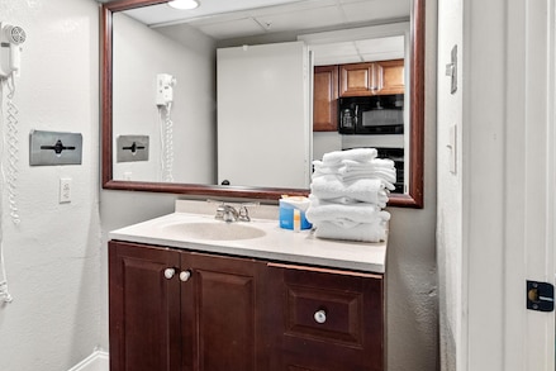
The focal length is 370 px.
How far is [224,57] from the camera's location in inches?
69.8

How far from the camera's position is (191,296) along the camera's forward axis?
52.2 inches

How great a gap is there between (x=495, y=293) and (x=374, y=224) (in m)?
0.54

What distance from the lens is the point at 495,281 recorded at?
2.72 ft

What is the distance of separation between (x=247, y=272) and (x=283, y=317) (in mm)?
176

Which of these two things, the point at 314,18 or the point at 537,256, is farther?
the point at 314,18

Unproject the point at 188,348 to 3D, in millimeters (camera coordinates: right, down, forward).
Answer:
(-330, 584, 1349)

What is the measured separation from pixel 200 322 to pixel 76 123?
1.16m

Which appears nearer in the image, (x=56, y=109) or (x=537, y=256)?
(x=537, y=256)

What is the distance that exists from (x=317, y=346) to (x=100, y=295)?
133cm

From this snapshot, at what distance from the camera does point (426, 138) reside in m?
1.49

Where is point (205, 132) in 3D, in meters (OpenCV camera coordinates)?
(-0.37, -0.27, 1.82)

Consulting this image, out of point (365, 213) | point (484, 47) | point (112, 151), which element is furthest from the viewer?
point (112, 151)

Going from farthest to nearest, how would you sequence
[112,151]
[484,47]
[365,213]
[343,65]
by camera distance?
[112,151] → [343,65] → [365,213] → [484,47]

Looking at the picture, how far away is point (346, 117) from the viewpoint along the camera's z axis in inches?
63.6

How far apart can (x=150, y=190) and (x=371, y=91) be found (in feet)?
3.82

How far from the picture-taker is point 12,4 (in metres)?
1.38

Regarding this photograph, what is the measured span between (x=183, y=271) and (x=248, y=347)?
13.3 inches

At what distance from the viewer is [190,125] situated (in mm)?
1850

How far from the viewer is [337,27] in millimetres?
1604

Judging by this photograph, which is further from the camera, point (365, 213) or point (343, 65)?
point (343, 65)

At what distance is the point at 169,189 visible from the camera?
1830 mm

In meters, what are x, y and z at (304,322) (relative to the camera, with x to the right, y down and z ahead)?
(0.07, 0.42, 1.21)
